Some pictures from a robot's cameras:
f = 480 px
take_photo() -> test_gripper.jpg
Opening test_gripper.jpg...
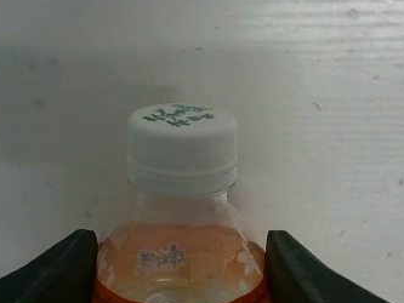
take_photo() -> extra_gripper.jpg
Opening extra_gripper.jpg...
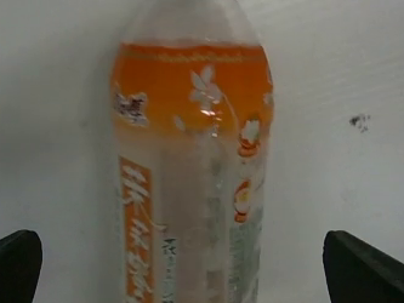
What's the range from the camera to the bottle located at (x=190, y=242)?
around 0.184 meters
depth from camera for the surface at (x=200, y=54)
around 0.171 meters
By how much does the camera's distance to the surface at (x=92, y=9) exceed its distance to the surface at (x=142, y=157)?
around 0.044 meters
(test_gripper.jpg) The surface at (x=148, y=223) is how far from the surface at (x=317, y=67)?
around 0.079 meters
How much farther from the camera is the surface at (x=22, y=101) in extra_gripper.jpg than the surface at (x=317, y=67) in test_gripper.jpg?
0.065 meters
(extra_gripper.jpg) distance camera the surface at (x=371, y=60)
around 0.224 meters
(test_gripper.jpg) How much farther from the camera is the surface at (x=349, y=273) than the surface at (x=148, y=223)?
around 0.054 meters
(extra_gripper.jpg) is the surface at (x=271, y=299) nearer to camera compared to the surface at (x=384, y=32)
nope
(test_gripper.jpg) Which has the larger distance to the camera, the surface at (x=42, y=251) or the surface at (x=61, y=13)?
the surface at (x=42, y=251)
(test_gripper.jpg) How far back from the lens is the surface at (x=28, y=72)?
around 0.169 meters
